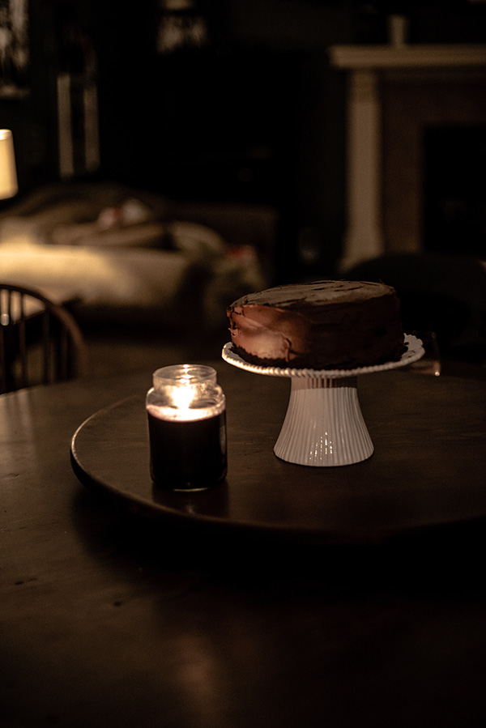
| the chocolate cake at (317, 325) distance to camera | 153 centimeters |
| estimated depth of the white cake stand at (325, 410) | 157 centimeters |
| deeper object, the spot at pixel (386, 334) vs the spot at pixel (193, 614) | the spot at pixel (386, 334) |
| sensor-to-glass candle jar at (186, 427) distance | 148 centimeters |
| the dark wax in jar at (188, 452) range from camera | 147 centimeters |
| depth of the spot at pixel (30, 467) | 166 centimeters |
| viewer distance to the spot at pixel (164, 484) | 149 centimeters |
